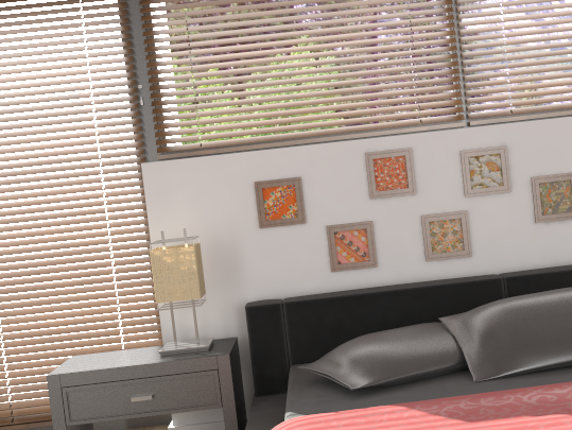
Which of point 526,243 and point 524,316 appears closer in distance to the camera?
point 524,316

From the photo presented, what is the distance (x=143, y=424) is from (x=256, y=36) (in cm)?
186

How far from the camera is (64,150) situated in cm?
435

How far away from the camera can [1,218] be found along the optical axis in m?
4.41

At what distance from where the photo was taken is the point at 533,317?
328 cm

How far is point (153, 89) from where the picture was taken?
14.1 ft

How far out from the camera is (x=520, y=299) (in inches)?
133

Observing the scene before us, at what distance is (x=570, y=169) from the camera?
400cm

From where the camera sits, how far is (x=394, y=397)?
122 inches

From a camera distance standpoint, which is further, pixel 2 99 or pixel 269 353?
pixel 2 99

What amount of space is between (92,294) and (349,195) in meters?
1.28

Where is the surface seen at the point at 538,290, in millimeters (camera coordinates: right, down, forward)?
(1045, 312, 3836)

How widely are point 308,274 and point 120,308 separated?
0.92m

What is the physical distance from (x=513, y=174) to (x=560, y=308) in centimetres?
87

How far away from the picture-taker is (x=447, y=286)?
12.6 feet

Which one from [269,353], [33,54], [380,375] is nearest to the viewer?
[380,375]

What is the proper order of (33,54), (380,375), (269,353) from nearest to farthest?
1. (380,375)
2. (269,353)
3. (33,54)

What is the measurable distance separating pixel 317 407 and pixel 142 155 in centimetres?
173

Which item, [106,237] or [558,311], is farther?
[106,237]

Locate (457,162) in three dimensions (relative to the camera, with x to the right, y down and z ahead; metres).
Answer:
(0.74, -0.22, 4.01)

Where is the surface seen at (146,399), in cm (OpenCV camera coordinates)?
(-53, 70, 362)

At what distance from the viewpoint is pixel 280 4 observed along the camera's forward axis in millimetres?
4275

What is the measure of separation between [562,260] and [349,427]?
5.65ft
